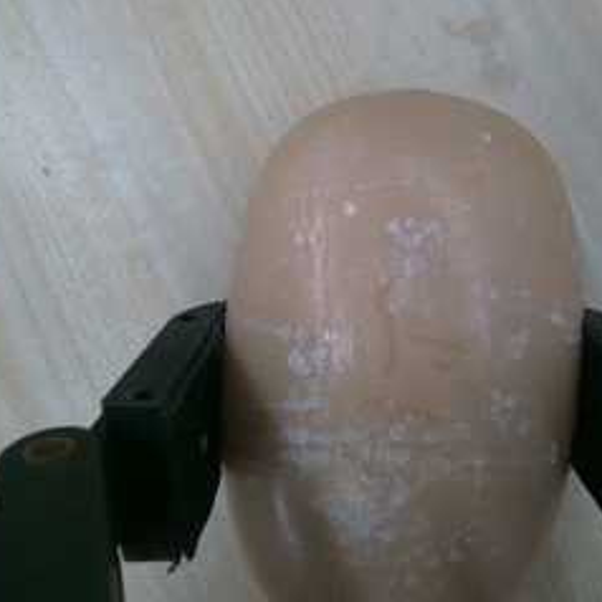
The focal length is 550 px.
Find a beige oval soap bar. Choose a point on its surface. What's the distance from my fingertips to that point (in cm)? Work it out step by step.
Where the fingertips would meet: pixel (381, 330), depth ~ 11.2 cm
Beige oval soap bar: pixel (403, 352), depth ~ 7.2 cm
Ahead = object depth - fingertip depth = 7.2 - 11.2 = -4.0 cm
Right of the fingertips ~ 0.0 cm
Down from the fingertips ~ 0.1 cm
Straight-line distance = sqrt(ahead**2 + right**2 + down**2) = sqrt((-4.0)**2 + 0.0**2 + 0.1**2) = 4.0 cm
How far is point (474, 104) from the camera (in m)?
0.083
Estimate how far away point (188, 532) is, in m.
0.073
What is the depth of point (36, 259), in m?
0.113
